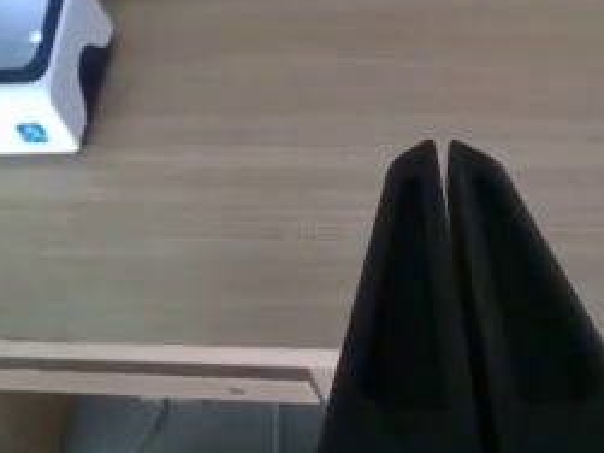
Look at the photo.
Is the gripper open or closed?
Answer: Closed
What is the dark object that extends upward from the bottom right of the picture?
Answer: A gripper
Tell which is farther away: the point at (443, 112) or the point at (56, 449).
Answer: point at (56, 449)
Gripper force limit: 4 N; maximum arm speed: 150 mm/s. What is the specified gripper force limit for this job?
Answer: 4 N
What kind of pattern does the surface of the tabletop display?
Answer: Wood grain
